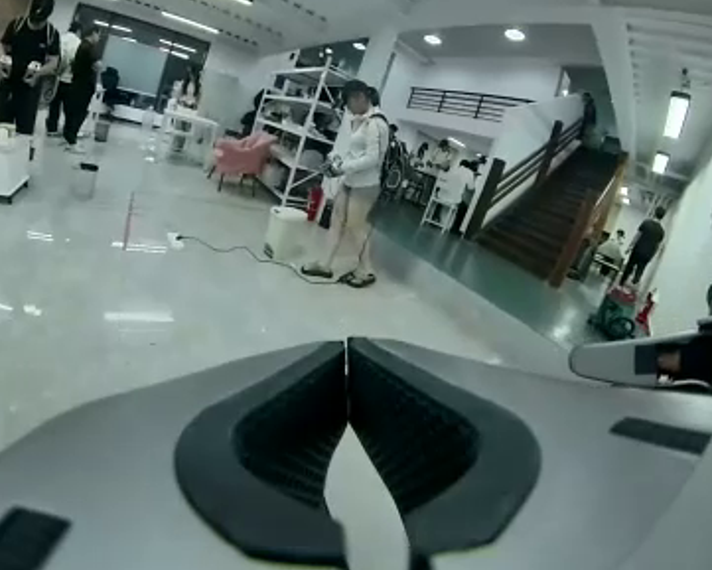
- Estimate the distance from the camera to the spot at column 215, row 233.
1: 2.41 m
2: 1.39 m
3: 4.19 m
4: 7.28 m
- 1: 2.41 m
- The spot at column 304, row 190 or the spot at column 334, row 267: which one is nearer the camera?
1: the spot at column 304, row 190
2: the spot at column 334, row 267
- 2: the spot at column 334, row 267
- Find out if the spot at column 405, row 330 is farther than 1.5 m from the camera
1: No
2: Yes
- 2: Yes
